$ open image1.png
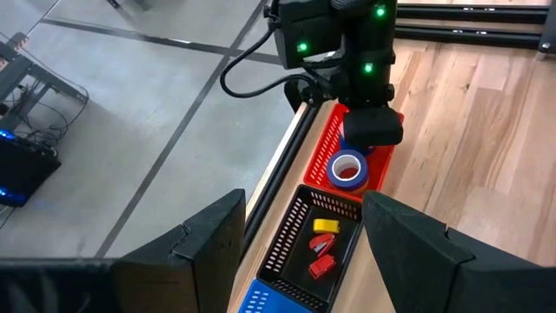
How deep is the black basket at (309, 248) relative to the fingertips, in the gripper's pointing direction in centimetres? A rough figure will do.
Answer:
27 cm.
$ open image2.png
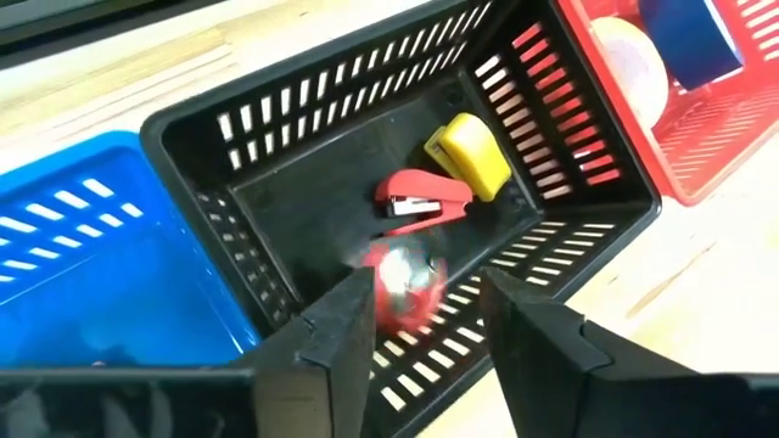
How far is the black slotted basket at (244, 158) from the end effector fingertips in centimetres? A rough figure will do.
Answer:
8 cm.
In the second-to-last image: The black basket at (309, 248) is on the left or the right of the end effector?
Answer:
Right.
